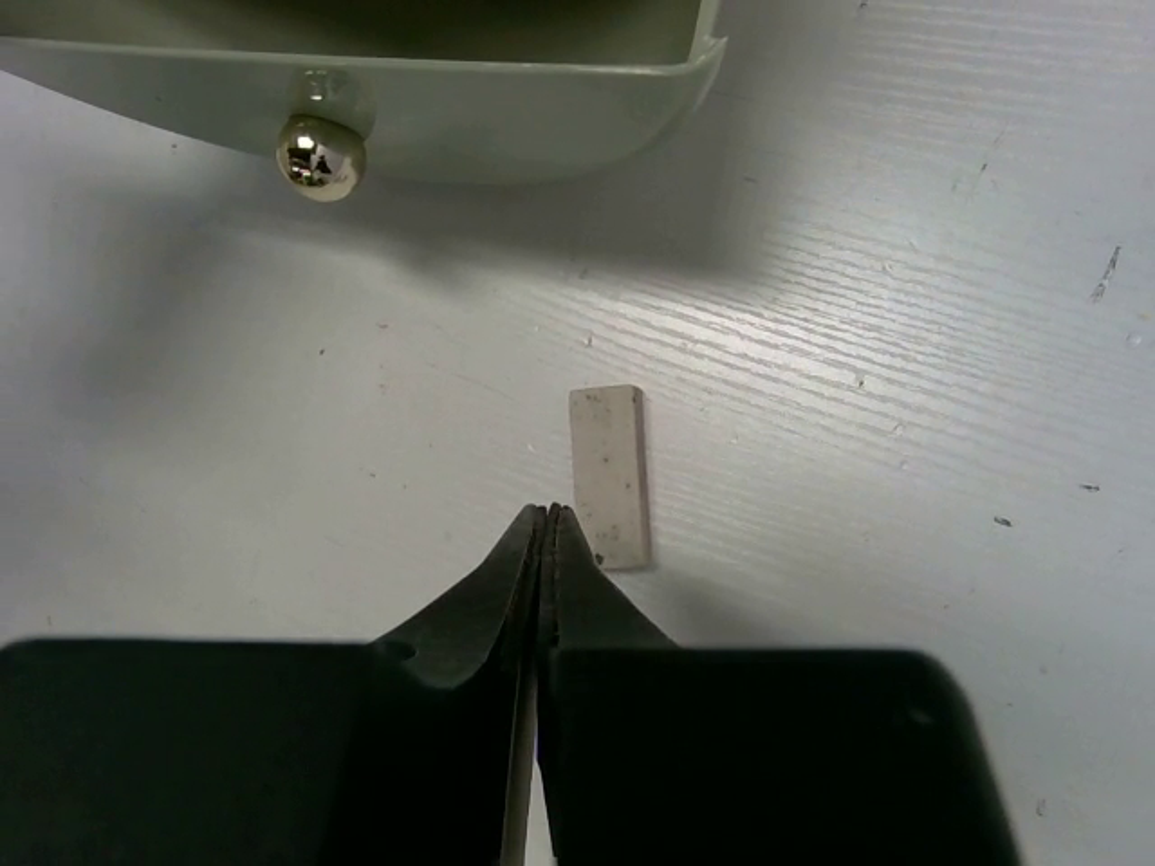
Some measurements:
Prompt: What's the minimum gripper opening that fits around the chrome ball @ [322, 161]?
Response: About 2.2 centimeters

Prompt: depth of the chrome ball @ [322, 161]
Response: About 18.2 centimeters

